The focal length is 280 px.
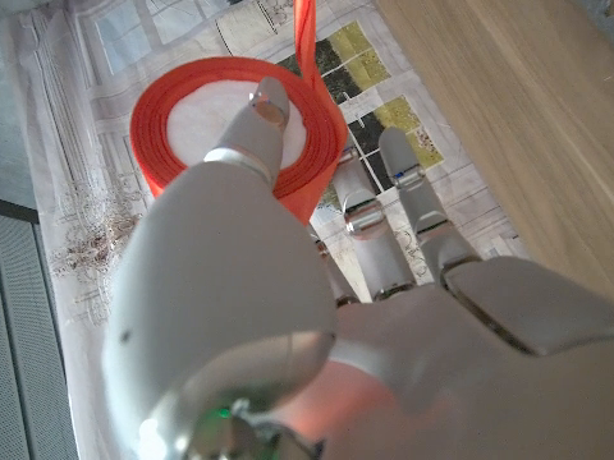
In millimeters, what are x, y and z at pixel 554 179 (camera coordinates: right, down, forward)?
(337, -63, 418)

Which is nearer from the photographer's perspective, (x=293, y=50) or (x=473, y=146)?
(x=473, y=146)

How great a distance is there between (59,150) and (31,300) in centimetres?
93.9

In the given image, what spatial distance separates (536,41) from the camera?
36.7 centimetres

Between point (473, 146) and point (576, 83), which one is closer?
point (576, 83)

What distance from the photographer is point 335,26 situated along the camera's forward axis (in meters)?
0.635

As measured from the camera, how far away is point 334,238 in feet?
1.715

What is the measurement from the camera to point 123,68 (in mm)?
655

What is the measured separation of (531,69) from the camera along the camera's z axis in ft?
1.265

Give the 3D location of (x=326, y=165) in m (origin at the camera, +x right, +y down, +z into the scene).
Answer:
(0.008, -0.024, 0.117)

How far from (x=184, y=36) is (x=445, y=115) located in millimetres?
598

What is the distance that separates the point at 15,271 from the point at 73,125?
0.964m

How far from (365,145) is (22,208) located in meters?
1.662

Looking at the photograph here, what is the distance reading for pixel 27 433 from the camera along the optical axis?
936mm

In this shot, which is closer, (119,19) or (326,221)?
(326,221)

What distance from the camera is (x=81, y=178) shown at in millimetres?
585

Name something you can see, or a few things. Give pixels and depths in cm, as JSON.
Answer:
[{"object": "wooden table", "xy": [549, 115], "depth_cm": 38.8}, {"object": "patterned curtain", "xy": [76, 152], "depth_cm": 60.0}]

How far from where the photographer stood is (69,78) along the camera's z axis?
65.1 centimetres
